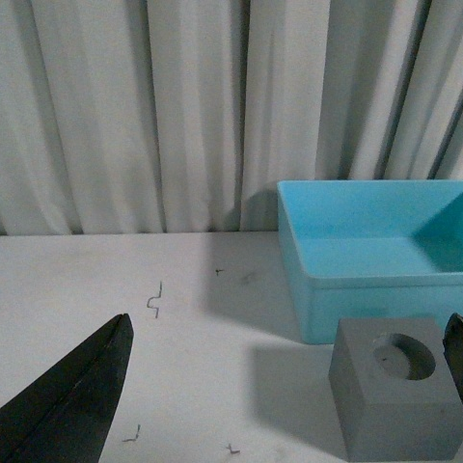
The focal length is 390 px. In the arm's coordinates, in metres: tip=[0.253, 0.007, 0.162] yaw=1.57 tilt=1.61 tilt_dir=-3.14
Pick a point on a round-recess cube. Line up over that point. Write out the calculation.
Round-recess cube: at (398, 388)
Spot straight below the gripper: below the image
Offset right in the image ≈ 0.112 m
Offset up in the image ≈ 0.120 m
Image right, in the arm's axes = (cos(yaw), sin(yaw)) = (cos(1.57), sin(1.57)) = (0.001, 1.000)
Image up, in the arm's axes = (-sin(yaw), cos(yaw)) = (-1.000, 0.001)
Move = offset right × image right + offset up × image up = 0.112 × (0.001, 1.000) + 0.120 × (-1.000, 0.001) = (-0.120, 0.112) m
Target = tip + move = (0.253, 0.007) + (-0.120, 0.112) = (0.133, 0.119) m
Distance to move = √((-0.120)² + 0.112²) = 0.164 m
Already lined up (within 0.02 m)? 0.164 ≥ 0.02, so no
